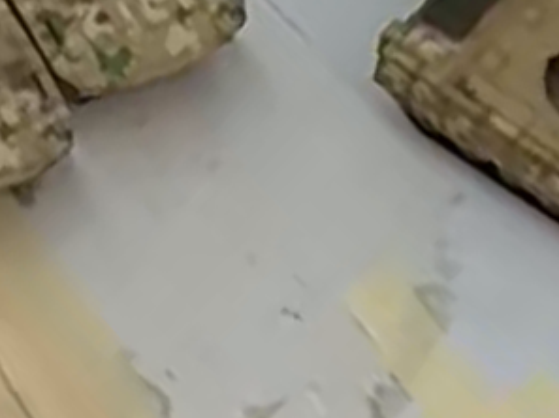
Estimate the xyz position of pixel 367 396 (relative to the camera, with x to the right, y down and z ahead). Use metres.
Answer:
(0.019, 0.040, 0.292)

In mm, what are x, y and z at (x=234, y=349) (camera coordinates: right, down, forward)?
(-10, 31, 294)

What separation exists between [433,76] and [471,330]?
0.058m

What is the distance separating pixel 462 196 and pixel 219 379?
0.074 meters

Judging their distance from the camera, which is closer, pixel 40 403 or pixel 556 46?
pixel 40 403

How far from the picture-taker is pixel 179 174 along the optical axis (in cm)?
31.7

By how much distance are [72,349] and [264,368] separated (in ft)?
0.137

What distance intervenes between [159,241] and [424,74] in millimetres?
72

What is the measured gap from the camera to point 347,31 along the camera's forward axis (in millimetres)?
346

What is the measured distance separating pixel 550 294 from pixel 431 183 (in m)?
0.038

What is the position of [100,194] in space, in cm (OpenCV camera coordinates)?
(-4.1, -0.3, 31.0)

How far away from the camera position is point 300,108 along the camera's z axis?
0.330 metres

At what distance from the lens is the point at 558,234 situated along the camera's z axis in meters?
0.316

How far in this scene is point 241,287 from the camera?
303mm

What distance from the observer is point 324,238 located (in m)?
0.311

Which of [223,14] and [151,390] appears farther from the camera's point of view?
[223,14]

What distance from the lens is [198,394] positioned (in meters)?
0.288

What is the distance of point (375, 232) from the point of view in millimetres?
313

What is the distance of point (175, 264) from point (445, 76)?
0.245 ft

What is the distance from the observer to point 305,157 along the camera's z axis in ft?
1.060
